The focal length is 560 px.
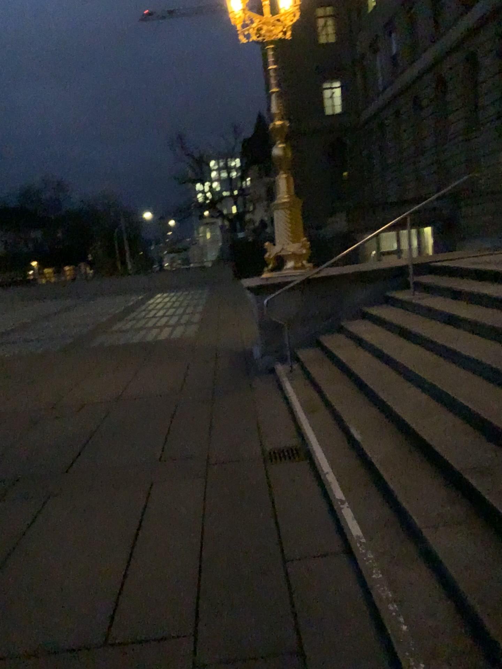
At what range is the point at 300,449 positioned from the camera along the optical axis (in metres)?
4.27

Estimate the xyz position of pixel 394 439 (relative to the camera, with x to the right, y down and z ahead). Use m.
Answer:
(0.92, 0.71, 3.54)

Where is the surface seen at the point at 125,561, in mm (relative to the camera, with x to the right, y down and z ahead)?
(-657, 1240, 2945)

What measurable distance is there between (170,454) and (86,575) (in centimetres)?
155

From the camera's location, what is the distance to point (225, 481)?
12.6 feet

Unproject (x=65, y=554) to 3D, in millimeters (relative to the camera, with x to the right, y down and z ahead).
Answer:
(-1015, 1250, 3070)

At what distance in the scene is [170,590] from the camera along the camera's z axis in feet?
8.77

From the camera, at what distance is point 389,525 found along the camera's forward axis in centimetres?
282

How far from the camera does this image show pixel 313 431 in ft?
14.3

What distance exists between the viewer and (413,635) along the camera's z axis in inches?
81.3

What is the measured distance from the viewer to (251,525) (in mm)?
3215

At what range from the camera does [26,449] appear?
472 cm

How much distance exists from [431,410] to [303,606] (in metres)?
1.62

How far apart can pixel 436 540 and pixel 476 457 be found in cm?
62

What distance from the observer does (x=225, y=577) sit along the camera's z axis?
2740 mm

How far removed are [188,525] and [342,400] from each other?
189cm
